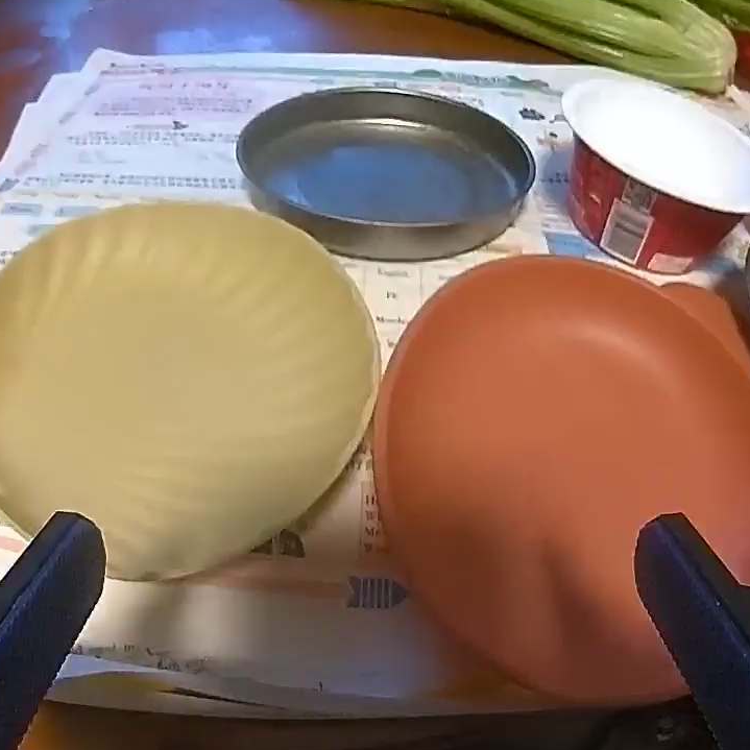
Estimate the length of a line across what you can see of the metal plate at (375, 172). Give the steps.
Real size ≈ 14.7 cm
Edge pixels: (237, 158), (529, 190)
Size in pixels = √((529 − 237)² + (190 − 158)²) = 294 px
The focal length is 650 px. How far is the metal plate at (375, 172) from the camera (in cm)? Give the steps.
Depth = focal length × real size ÷ size in pixels = 650 × 14.7 ÷ 294 = 32.5 cm
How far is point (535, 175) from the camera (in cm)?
30.9
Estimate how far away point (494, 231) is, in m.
0.29
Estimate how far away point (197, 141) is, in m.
0.36
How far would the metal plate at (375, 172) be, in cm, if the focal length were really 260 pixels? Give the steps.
Depth = focal length × real size ÷ size in pixels = 260 × 14.7 ÷ 294 = 13.0 cm
